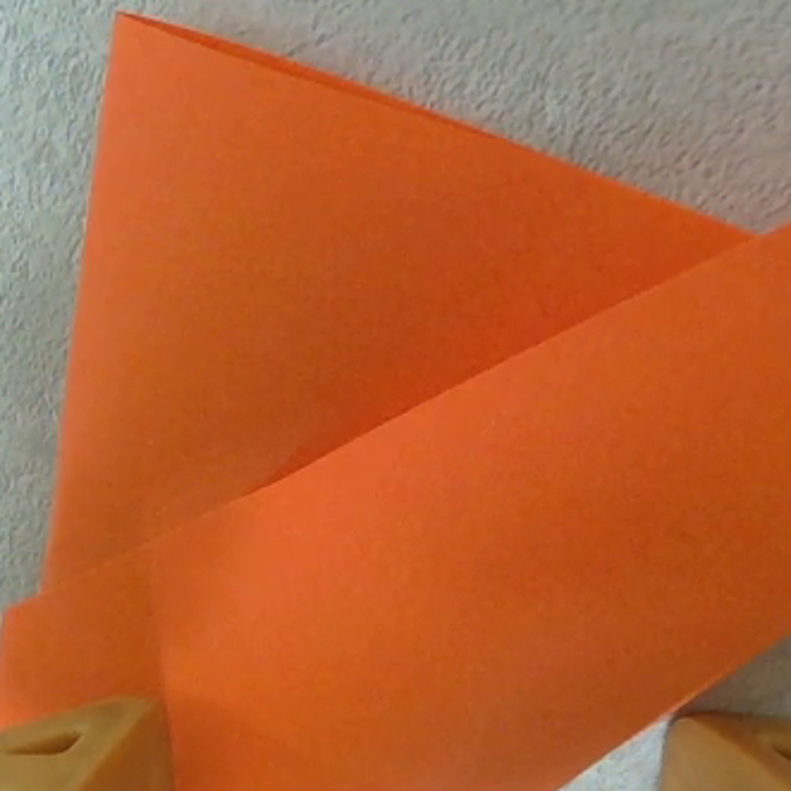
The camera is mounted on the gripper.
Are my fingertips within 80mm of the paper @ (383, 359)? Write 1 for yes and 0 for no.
1
